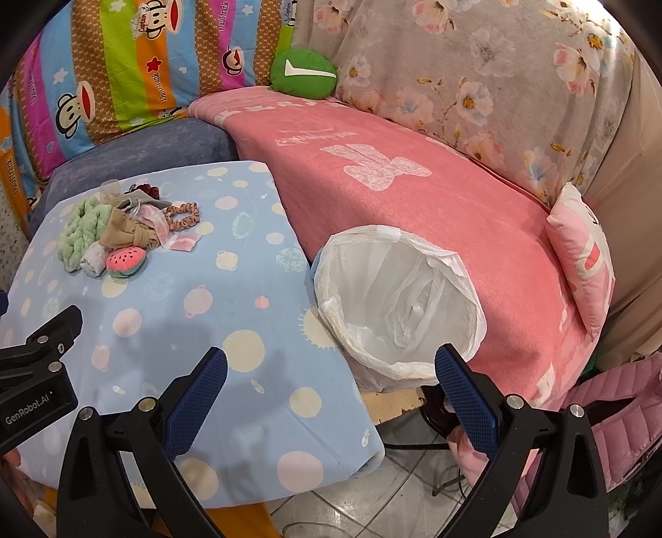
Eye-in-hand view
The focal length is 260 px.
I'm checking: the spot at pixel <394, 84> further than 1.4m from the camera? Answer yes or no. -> no
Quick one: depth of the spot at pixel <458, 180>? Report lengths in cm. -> I'd estimate 65.0cm.
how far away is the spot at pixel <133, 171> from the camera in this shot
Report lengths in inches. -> About 21.6in.
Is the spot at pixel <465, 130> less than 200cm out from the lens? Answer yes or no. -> yes
